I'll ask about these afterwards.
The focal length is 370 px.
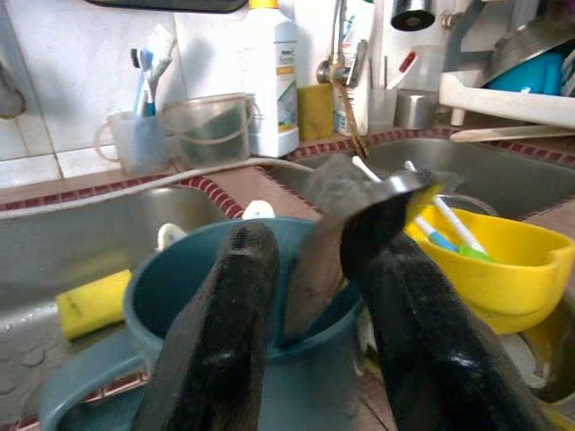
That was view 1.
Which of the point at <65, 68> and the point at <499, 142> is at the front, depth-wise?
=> The point at <65, 68>
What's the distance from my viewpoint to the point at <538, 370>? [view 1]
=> 0.186 m
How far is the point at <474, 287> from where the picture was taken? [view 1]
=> 0.147 m
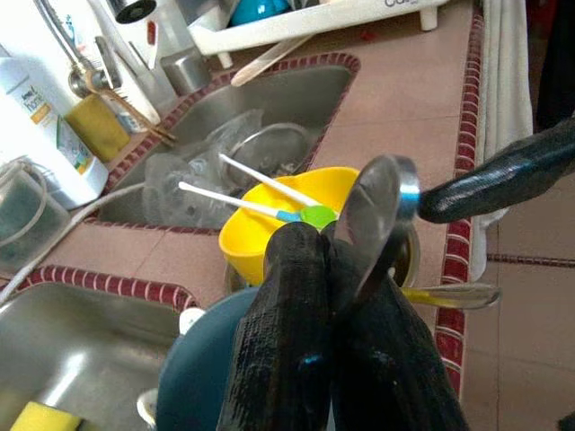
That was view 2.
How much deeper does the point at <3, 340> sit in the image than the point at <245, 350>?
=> 0.366 m
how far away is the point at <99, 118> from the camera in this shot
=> 0.594 m
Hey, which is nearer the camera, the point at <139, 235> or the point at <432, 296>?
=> The point at <432, 296>
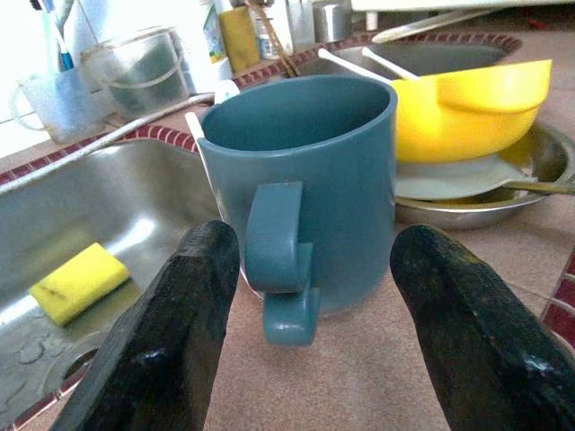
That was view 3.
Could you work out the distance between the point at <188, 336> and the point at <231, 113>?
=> 0.131 m
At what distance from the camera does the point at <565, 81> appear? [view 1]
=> 0.621 m
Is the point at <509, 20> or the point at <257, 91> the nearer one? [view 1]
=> The point at <257, 91>
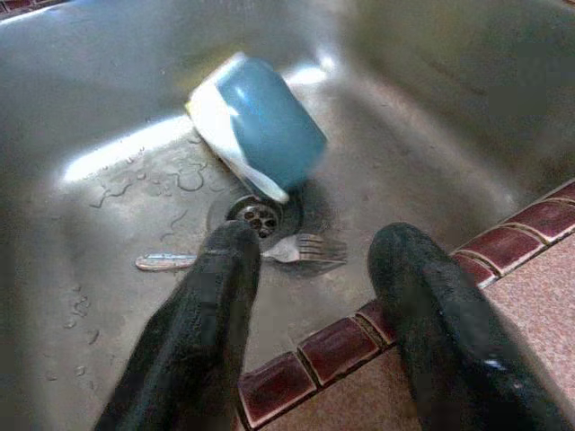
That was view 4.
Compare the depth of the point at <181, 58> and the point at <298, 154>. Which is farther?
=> The point at <181, 58>
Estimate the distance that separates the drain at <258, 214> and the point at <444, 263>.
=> 0.263 m
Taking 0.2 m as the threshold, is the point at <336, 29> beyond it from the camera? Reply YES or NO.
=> YES
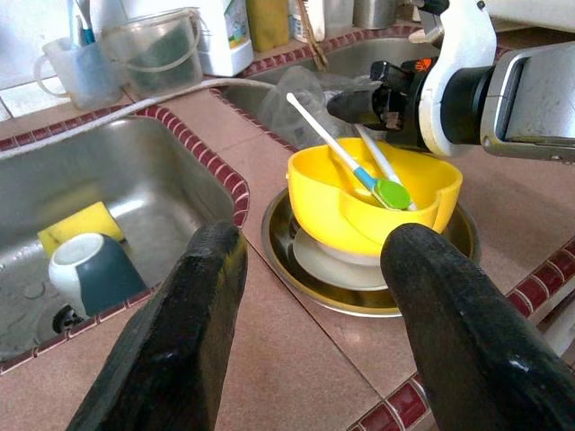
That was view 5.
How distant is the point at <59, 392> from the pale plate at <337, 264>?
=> 0.184 m
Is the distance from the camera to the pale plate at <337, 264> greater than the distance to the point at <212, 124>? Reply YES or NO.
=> NO
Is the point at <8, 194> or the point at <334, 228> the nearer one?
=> The point at <334, 228>
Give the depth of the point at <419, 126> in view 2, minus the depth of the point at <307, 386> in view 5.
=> 0.185 m
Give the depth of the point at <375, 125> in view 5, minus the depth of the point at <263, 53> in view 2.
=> -0.443 m
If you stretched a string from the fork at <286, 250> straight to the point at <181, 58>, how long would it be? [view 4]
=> 0.204 m
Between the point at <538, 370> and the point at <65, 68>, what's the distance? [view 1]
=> 0.581 m
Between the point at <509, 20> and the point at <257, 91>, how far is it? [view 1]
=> 0.655 m
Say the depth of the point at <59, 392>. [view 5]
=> 0.212 m
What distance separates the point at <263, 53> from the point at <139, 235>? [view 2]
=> 0.473 m
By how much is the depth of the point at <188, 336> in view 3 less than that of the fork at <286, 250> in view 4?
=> 0.248 m
